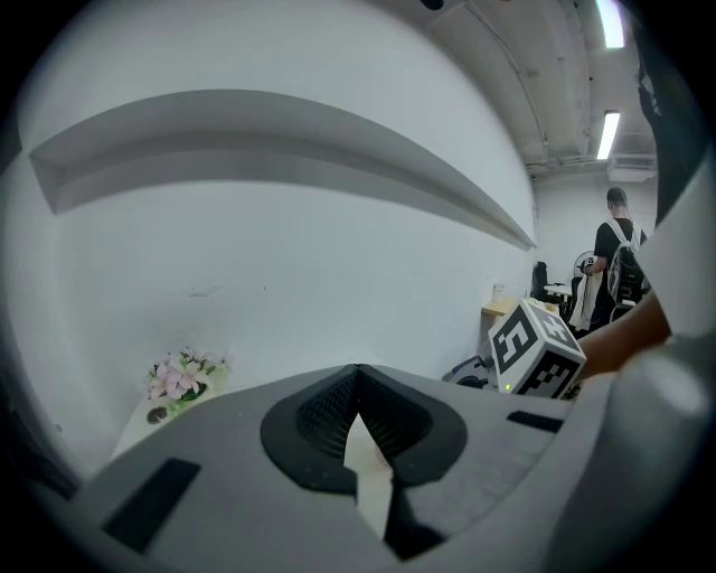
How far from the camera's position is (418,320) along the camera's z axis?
0.748 metres

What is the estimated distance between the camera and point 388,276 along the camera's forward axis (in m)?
0.622

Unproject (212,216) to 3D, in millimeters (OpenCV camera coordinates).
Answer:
(-364, -169, 326)

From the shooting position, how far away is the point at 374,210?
55.6 centimetres

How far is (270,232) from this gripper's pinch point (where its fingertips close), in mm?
428

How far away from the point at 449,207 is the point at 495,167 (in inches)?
21.81

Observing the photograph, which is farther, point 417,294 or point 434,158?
point 417,294

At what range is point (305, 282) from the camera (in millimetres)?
475

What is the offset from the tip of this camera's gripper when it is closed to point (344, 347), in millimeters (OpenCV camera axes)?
(-58, 169, 459)

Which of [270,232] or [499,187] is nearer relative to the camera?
[270,232]

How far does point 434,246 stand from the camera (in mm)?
740

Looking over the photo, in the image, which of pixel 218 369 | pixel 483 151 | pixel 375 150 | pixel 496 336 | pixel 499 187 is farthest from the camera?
pixel 499 187

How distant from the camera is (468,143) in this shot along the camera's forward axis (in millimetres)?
588

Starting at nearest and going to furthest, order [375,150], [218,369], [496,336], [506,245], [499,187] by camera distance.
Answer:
[496,336], [218,369], [375,150], [499,187], [506,245]

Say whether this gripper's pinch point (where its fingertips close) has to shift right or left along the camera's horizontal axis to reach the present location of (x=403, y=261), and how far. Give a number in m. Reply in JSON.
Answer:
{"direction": "right", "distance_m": 0.169}

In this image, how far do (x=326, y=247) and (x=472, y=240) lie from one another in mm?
954

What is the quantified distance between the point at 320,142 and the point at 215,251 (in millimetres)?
432

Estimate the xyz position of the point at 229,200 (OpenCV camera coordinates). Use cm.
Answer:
(-32.6, -21.2, 34.2)

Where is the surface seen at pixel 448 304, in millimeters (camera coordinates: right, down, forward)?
(491, 114, 859)

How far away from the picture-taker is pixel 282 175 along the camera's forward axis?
396mm

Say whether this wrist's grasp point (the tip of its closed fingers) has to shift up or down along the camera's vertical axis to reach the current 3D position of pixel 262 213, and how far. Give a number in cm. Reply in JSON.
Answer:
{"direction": "up", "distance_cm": 24.0}

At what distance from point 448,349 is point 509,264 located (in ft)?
4.486

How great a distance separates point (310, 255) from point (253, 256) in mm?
155

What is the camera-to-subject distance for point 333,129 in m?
0.360

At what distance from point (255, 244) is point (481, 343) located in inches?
67.85

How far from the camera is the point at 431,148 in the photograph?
44.4 centimetres

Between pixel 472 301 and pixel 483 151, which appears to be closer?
pixel 483 151
